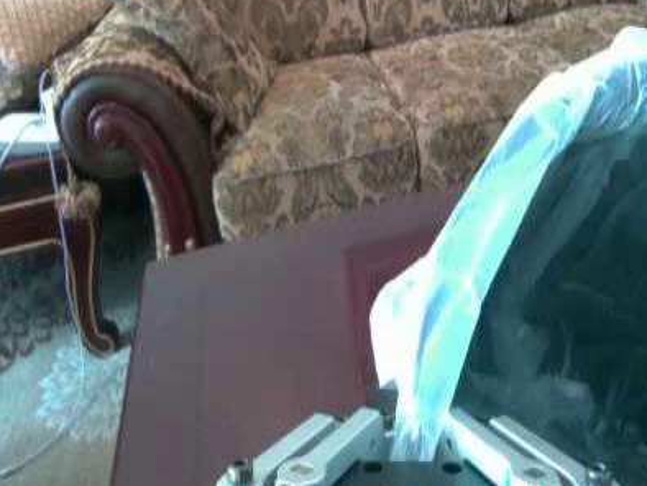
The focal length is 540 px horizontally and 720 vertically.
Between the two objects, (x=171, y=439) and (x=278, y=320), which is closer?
(x=171, y=439)

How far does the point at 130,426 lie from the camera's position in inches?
27.93

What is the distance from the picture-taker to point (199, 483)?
63.3cm

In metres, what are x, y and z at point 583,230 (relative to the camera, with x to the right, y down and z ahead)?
(0.127, -0.005, 0.249)

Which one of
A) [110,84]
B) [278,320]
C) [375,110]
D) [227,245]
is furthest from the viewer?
[375,110]

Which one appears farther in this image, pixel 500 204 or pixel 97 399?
pixel 97 399

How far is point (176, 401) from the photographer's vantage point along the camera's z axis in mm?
729

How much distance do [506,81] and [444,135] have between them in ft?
0.789

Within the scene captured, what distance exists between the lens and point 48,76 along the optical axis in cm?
140.4

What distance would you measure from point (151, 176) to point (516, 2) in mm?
1338

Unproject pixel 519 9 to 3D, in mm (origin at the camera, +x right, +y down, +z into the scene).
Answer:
(715, -639, 1859)

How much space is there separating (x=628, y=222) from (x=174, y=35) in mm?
1305

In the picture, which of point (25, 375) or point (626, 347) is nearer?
point (626, 347)

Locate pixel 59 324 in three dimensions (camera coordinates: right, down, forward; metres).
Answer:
(-0.827, 0.191, 1.769)

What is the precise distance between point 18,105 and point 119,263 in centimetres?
45.5

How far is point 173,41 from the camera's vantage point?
4.543 feet

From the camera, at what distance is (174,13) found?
137.3cm

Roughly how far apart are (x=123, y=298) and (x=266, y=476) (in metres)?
1.710

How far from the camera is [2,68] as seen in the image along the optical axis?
1.532m

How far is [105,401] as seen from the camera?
4.962 ft

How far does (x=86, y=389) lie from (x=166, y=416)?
0.970m

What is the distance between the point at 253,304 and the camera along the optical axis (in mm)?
849

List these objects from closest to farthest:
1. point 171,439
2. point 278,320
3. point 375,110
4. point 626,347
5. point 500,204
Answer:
1. point 500,204
2. point 626,347
3. point 171,439
4. point 278,320
5. point 375,110
